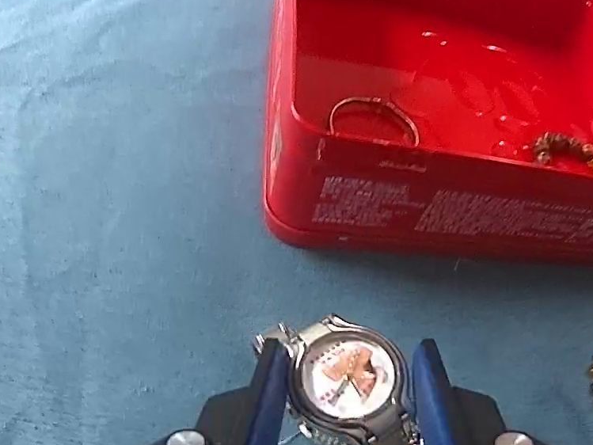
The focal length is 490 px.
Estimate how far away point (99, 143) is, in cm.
20.9
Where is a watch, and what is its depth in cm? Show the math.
Pixel: (345, 369)
Edge pixels: (293, 413), (400, 354)
Size in the image = √((400 − 293)² + (413 − 354)²) = 122 px
Physical size ≈ 3.1 cm
Depth = focal length × physical size ÷ size in the image = 490 × 3.1 ÷ 122 = 12.5 cm
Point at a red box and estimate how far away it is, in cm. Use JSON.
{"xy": [490, 47], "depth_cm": 34.3}
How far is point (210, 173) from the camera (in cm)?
21.7
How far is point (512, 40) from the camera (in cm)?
36.0
